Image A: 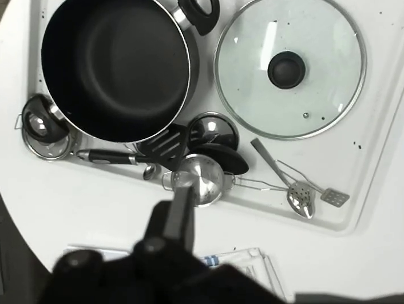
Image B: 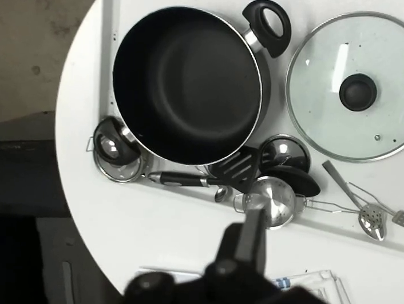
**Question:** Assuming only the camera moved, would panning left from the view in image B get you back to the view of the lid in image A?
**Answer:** No.

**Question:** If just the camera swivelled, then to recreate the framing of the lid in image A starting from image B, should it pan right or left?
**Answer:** Right.

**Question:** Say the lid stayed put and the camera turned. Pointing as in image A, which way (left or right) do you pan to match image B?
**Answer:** Left.

